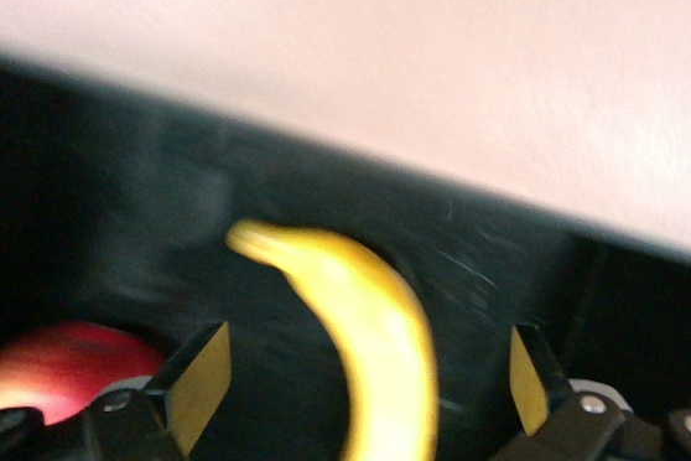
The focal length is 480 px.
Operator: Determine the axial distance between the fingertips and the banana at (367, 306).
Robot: 60 mm
